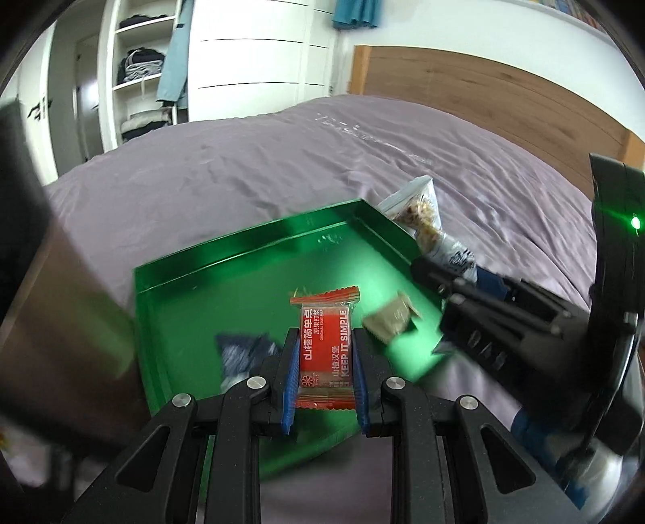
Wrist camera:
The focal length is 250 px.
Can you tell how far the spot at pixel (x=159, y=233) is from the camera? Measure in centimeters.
25.0 centimeters

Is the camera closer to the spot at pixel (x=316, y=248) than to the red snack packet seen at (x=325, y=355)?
No

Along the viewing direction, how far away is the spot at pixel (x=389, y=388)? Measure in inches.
2.8 inches

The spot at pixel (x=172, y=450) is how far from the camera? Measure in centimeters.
4.2 centimeters

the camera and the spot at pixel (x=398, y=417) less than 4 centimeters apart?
No

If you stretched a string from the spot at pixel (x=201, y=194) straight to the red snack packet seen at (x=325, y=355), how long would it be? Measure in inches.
12.3 inches

